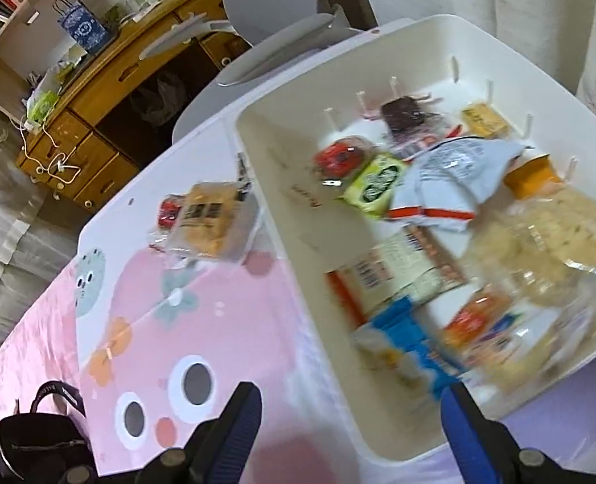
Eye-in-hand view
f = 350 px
Input: how far away is the point at (x=214, y=173) from the point at (x=180, y=312)
1) 18 centimeters 2) 12 centimeters
Output: 1)
Input: I'm trying to figure out if the point at (x=362, y=90) or the point at (x=523, y=94) is closer to the camera. Which?
1) the point at (x=523, y=94) 2) the point at (x=362, y=90)
Output: 1)
Input: Give me the depth of the point at (x=214, y=173).
1) 44 centimeters 2) 87 centimeters 3) 22 centimeters 4) 11 centimeters
Output: 1)
Input: I'm wondering how far the point at (x=377, y=111) is from the point at (x=544, y=200).
1) 44 centimeters 2) 93 centimeters 3) 21 centimeters 4) 10 centimeters
Output: 3)
Input: Of the two, the point at (x=544, y=200) and the point at (x=209, y=71), which one is farther back?
1) the point at (x=544, y=200) 2) the point at (x=209, y=71)
Output: 2)
Input: Quick one: depth of the point at (x=180, y=312)?
1) 21 centimeters 2) 36 centimeters
Output: 2)
Input: Distance of the point at (x=377, y=111) from the lens?
1) 16 centimeters 2) 164 centimeters 3) 76 centimeters 4) 35 centimeters
Output: 4)
